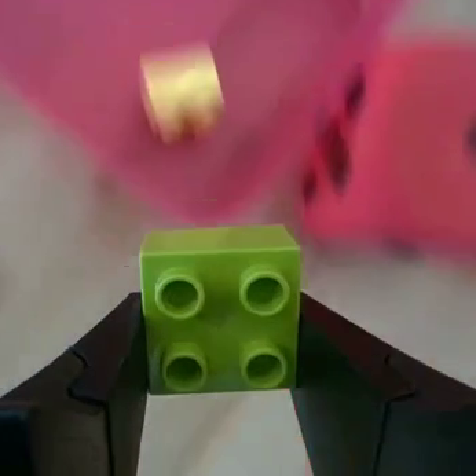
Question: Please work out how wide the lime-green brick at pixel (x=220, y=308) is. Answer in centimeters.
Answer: 3.1 centimeters

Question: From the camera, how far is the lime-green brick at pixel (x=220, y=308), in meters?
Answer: 0.089 meters

